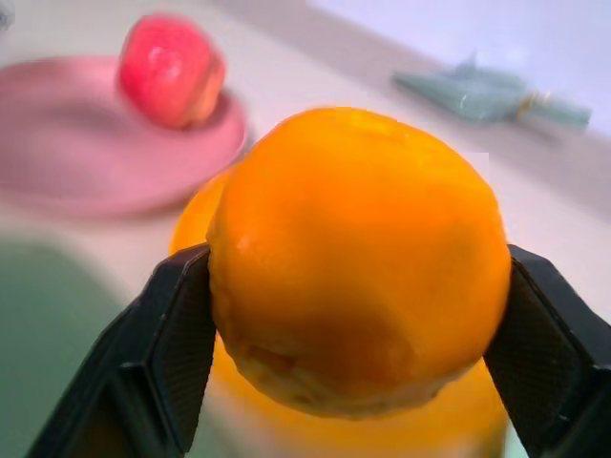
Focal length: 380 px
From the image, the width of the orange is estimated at 6 cm.
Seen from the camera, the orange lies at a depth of 6 cm.
